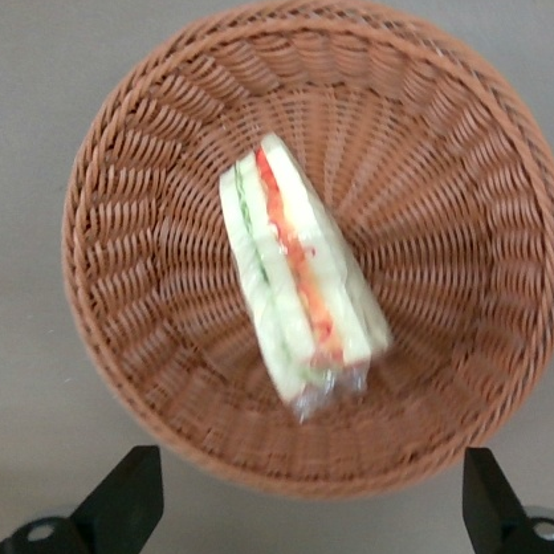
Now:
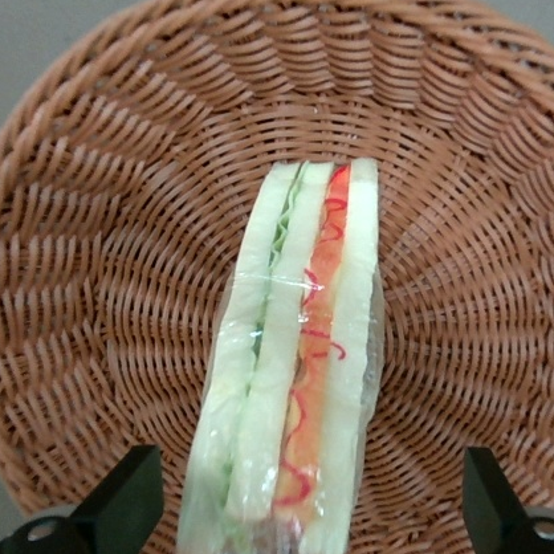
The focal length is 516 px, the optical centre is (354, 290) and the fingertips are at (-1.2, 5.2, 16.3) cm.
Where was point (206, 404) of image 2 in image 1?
[255, 321]
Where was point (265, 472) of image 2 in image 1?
[300, 327]
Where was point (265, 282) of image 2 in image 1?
[251, 243]
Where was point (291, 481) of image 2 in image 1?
[319, 330]
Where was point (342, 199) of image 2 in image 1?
[268, 169]
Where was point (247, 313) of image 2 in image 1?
[250, 263]
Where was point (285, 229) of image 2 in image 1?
[246, 207]
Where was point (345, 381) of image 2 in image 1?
[322, 264]
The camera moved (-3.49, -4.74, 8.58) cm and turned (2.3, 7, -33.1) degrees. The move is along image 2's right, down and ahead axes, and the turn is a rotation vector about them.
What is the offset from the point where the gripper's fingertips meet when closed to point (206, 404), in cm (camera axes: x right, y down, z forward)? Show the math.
Match in image 1: (255, 321)
Lens distortion: small
Corrected for the turn = (255, 321) rotated by (-2.3, -7, 33.1) degrees = (184, 263)
Shift in y = 263 - 404 = -141 px
Pixels from centre = 263 - 290 = -27 px
Depth = (focal length * move down - pixels from centre * move ahead) / shift = (516 * (-4.74) - (-27) * 8.58) / (-141) = (-2445.84 - (-231.66)) / (-141) = -2214.18 / (-141) = 15.7 cm
Right of the camera = (x - centre x) * depth / focal length = (206 - 354) * 15.7 / 516 = -4.5 cm
Down from the camera = (y - centre y) * depth / focal length = (404 - 290) * 15.7 / 516 = 3.5 cm
From the fingertips = (right, down, depth) - fingertips = (-4.5, 3.5, 15.7) - (-1.2, 5.2, 16.3) = (-3.3, -1.7, -0.6) cm
Is that point where the fingertips would close? no
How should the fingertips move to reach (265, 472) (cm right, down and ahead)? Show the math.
Match in image 1: (300, 327)
Lens distortion: small
Corrected for the turn = (300, 327) rotated by (-2.3, -7, 33.1) degrees = (221, 293)
Shift in y = 293 - 472 = -179 px
Pixels from centre = 293 - 290 = 3 px
Depth = (focal length * move down - pixels from centre * move ahead) / shift = (516 * (-4.74) - 3 * 8.58) / (-179) = (-2445.84 - 25.74) / (-179) = -2471.58 / (-179) = 13.8 cm
Right of the camera = (x - centre x) * depth / focal length = (265 - 354) * 13.8 / 516 = -2.4 cm
Down from the camera = (y - centre y) * depth / focal length = (472 - 290) * 13.8 / 516 = 4.9 cm
From the fingertips = (right, down, depth) - fingertips = (-2.4, 4.9, 13.8) - (-1.2, 5.2, 16.3) = (-1.2, -0.3, -2.5) cm
Is that point where the fingertips would close? yes
